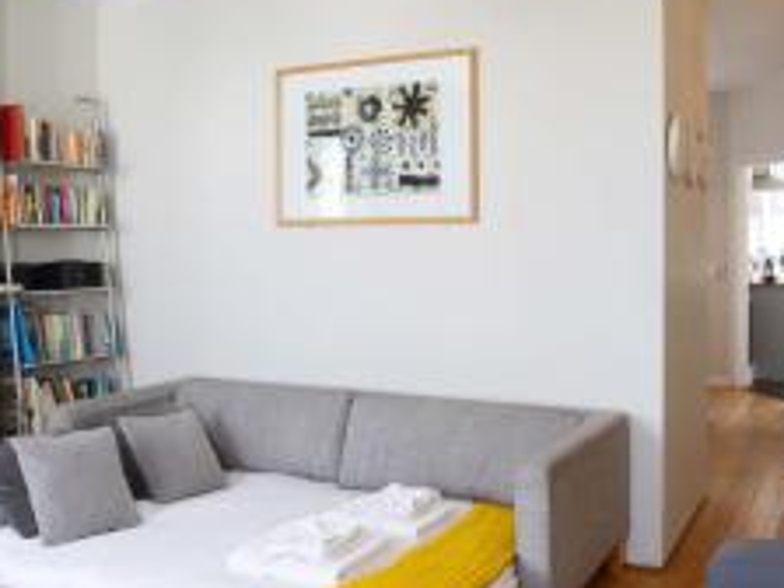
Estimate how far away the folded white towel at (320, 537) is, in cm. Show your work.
Opposite edges: (258, 545), (366, 529)
Real size ≈ 32.5 cm
Apparent size = √((366 - 258)² + (545 - 529)²) = 109 px
Focal length ≈ 840 px
Depth = focal length · real size / apparent size = 840 · 32.5 / 109 = 250.5 cm
